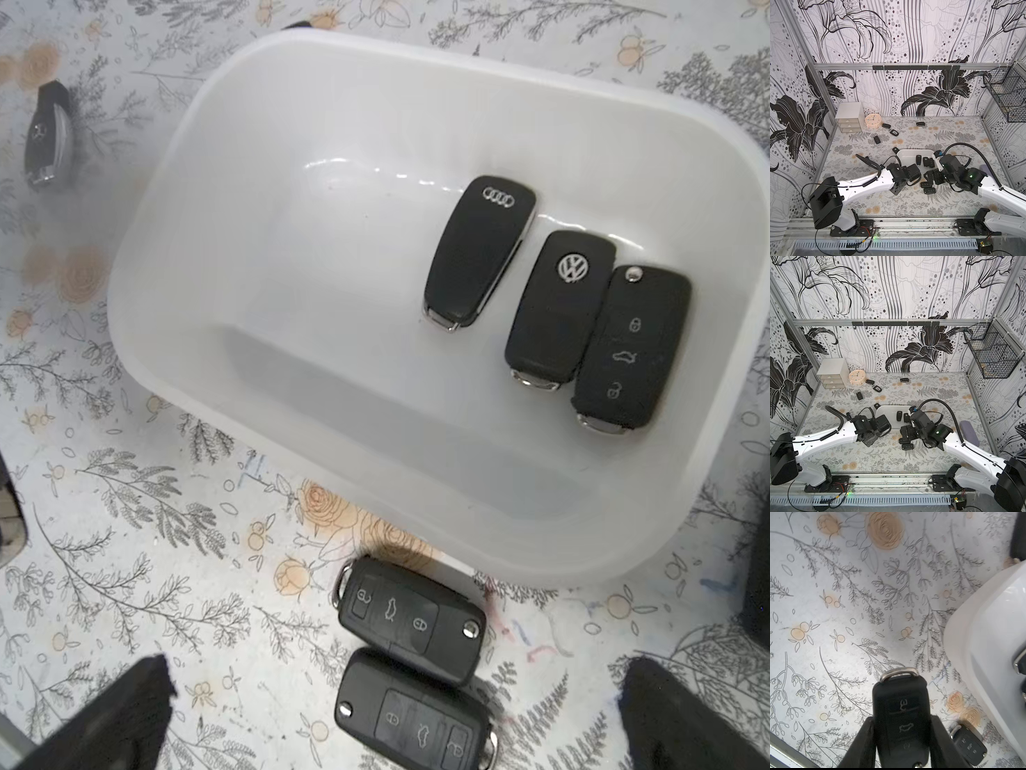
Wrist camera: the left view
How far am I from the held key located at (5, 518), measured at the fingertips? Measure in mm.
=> 164 millimeters
